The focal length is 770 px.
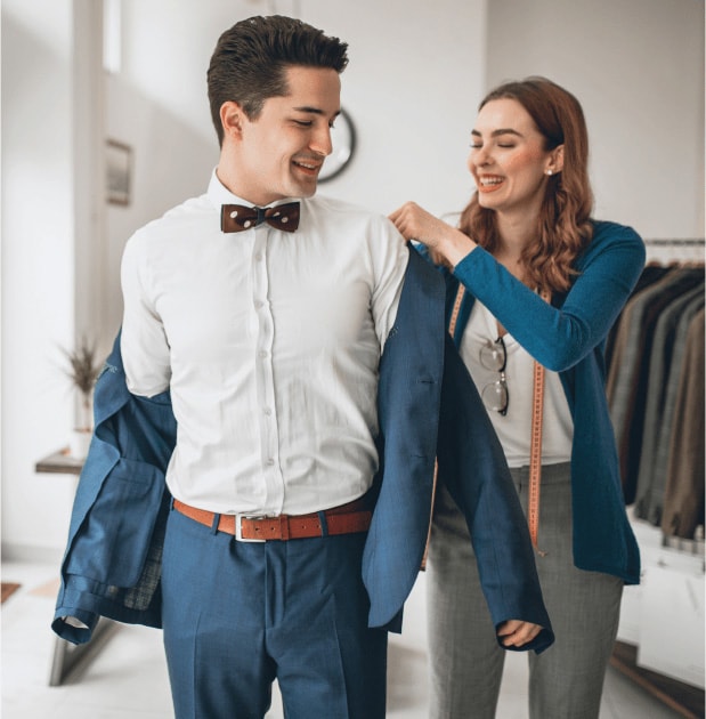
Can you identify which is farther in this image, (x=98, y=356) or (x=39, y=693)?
(x=98, y=356)

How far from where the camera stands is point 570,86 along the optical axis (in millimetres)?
4438

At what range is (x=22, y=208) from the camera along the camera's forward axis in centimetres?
352

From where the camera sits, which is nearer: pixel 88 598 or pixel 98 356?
pixel 88 598

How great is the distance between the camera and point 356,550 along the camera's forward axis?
1.25 metres

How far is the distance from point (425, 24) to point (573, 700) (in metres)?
3.56

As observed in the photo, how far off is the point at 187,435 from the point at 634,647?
2128 mm

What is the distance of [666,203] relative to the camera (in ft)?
14.4

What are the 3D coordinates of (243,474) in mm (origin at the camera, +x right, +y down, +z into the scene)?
(-174, 182, 1219)

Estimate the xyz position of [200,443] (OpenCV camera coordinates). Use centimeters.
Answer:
(-25, 14, 124)

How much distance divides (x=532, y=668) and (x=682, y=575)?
1123 millimetres

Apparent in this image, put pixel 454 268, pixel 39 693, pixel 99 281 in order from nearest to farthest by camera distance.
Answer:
pixel 454 268 → pixel 39 693 → pixel 99 281

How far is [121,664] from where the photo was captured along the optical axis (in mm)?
2785

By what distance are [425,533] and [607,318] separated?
0.58m

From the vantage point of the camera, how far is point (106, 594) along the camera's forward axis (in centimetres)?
131

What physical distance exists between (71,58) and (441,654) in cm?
300

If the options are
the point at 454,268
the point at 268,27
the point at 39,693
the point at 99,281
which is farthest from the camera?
the point at 99,281

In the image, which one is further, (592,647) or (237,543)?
(592,647)

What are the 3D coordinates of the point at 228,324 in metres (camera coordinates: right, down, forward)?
(-0.19, -0.05, 1.20)

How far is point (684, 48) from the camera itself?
4.35m

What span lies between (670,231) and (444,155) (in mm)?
1398

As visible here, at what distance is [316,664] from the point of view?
3.94ft

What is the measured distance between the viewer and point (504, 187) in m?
1.59
